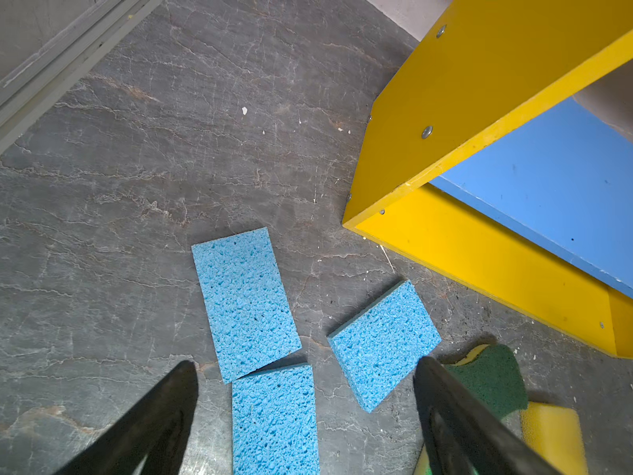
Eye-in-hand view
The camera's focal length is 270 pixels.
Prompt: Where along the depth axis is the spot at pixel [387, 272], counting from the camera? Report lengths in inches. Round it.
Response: 13 in

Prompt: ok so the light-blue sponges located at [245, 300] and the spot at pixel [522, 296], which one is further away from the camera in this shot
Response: the spot at pixel [522, 296]

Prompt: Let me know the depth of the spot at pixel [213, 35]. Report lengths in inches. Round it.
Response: 13 in

